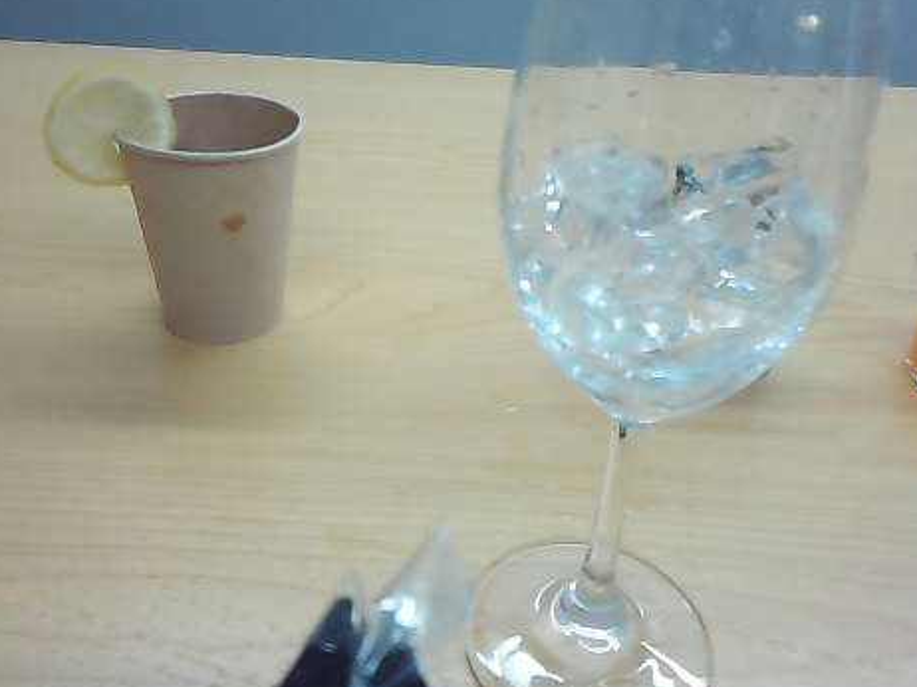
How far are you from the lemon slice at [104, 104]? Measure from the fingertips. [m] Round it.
About 0.30 meters.
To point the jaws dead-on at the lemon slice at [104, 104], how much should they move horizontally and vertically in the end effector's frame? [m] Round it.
Left: 0.13 meters and down: 0.03 meters.
